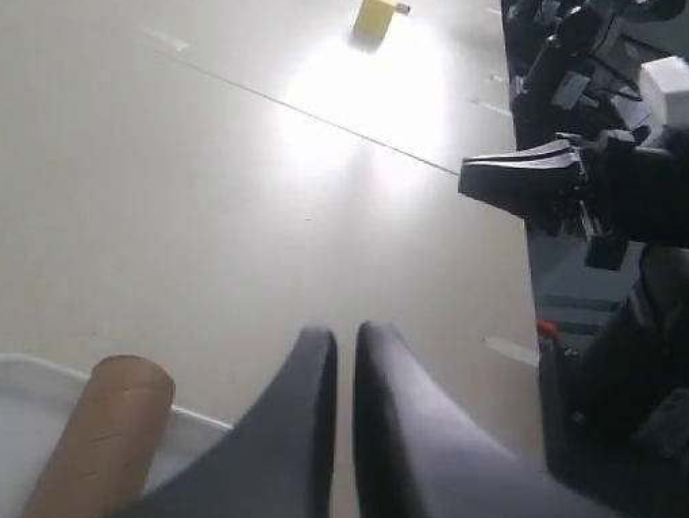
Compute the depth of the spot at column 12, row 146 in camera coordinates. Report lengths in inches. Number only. 22.8
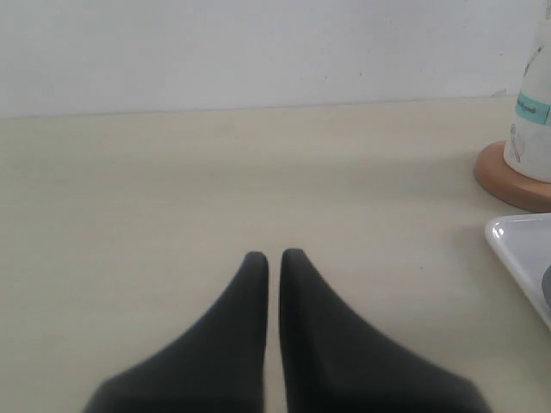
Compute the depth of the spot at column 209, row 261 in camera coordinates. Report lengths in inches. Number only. 15.0
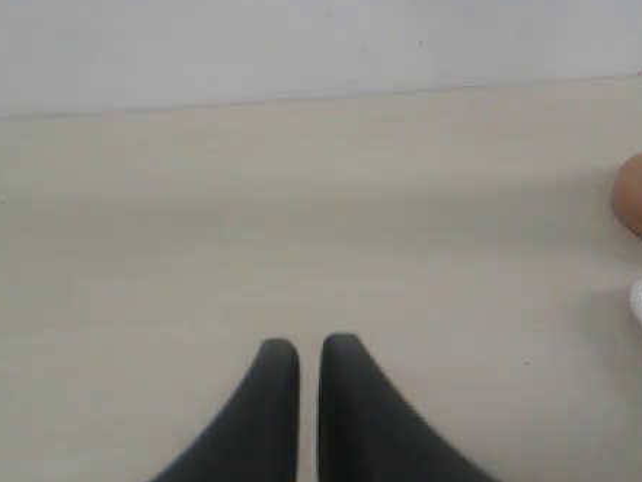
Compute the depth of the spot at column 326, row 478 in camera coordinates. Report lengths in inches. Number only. 4.3
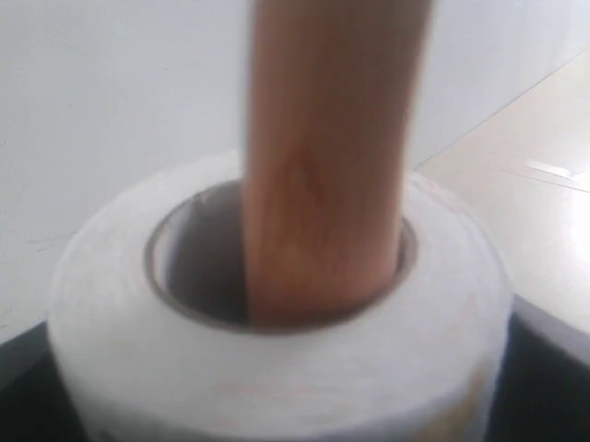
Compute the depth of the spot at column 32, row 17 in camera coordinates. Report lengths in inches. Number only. 9.9
